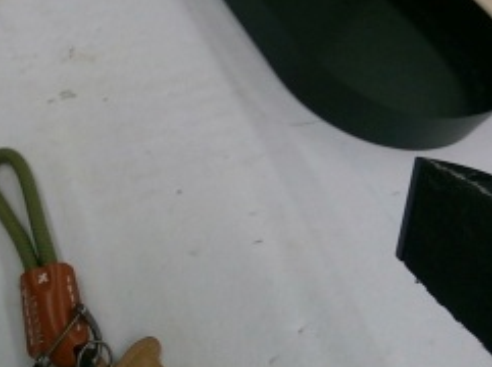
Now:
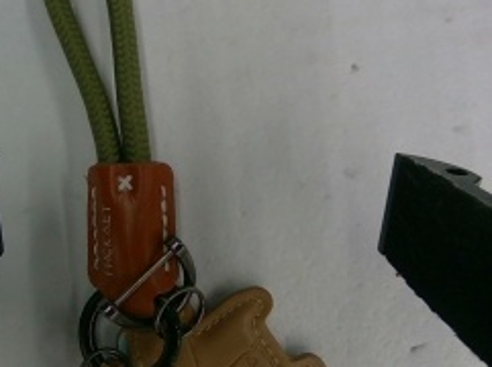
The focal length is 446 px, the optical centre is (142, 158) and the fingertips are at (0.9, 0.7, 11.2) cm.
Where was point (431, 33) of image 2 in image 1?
[218, 165]
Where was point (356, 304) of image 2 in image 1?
[222, 338]
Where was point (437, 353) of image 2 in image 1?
[288, 360]
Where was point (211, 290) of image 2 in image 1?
[116, 348]
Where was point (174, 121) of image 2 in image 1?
[71, 243]
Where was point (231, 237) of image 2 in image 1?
[124, 309]
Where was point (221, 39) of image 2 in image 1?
[93, 191]
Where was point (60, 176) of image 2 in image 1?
[1, 294]
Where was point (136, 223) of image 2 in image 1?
[54, 303]
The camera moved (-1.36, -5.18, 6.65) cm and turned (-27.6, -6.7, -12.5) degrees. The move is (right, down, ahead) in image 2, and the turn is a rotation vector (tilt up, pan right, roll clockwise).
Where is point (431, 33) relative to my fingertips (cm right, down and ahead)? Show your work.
In image 1: (218, 165)
Lens distortion: small
With the camera's turn undone = (218, 165) rotated by (27.6, 6.7, 12.5) degrees = (307, -42)
Shift in x = 307 - 431 = -124 px
Pixels from centre = 307 - 142 = 165 px
Depth = (focal length × move right - pixels from centre × move ahead) / shift = (446 × (-1.36) - 165 × 6.65) / (-124) = (-606.56 - 1097.25) / (-124) = -1703.81 / (-124) = 13.7 cm
Right of the camera ≈ 9.0 cm
Down from the camera ≈ -3.9 cm
Offset = (right, down, depth) - fingertips = (9.0, -3.9, 13.7) - (0.9, 0.7, 11.2) = (8.1, -4.6, 2.5) cm
Between the fingers? no
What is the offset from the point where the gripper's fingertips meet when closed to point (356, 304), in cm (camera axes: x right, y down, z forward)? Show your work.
In image 1: (222, 338)
Lens distortion: small
With the camera's turn undone = (222, 338) rotated by (27.6, 6.7, 12.5) degrees = (253, 135)
Shift in y = 135 - 304 = -169 px
Pixels from centre = 135 - 158 = -23 px
Depth = (focal length × move down - pixels from centre × move ahead) / shift = (446 × (-5.18) - (-23) × 6.65) / (-169) = (-2310.28 - (-152.95)) / (-169) = -2157.33 / (-169) = 12.8 cm
Right of the camera = (x - centre x) × depth / focal length = (356 - 142) × 12.8 / 446 = 6.1 cm
Down from the camera = (y - centre y) × depth / focal length = (304 - 158) × 12.8 / 446 = 4.2 cm
Offset = (right, down, depth) - fingertips = (6.1, 4.2, 12.8) - (0.9, 0.7, 11.2) = (5.2, 3.5, 1.6) cm
Between the fingers? no
